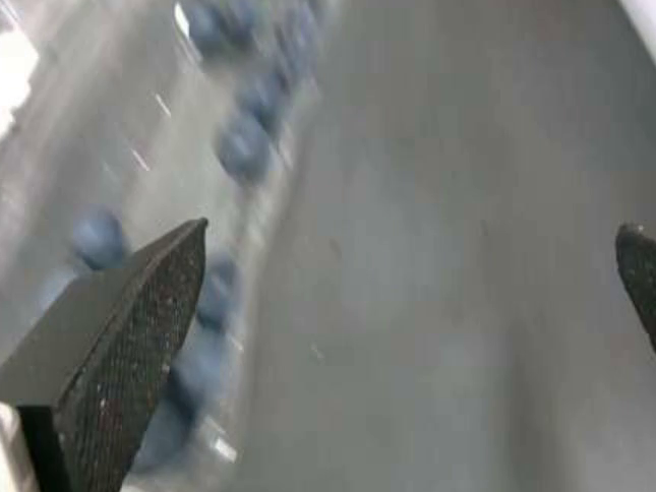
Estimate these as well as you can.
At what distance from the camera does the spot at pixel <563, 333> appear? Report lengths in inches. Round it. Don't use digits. six inches
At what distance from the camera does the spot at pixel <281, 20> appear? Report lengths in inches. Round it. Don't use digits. eleven inches
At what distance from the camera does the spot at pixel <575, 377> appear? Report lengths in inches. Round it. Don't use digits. six inches
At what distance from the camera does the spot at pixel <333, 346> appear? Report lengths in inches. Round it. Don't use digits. seven inches
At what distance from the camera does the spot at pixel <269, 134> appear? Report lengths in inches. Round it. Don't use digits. nine inches
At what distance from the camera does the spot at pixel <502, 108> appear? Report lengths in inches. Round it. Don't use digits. nine inches
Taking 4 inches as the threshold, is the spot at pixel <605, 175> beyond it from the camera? yep
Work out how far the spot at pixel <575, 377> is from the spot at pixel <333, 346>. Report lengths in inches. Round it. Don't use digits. three inches
